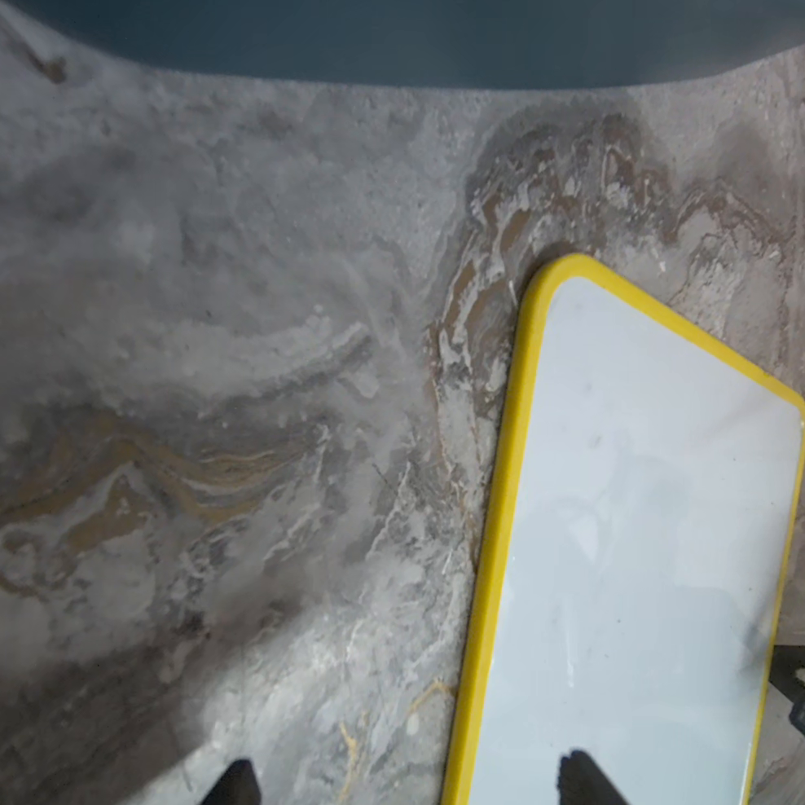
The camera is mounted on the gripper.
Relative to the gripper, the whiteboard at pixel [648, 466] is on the right.
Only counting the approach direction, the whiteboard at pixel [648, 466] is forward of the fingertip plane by 10.8 cm.
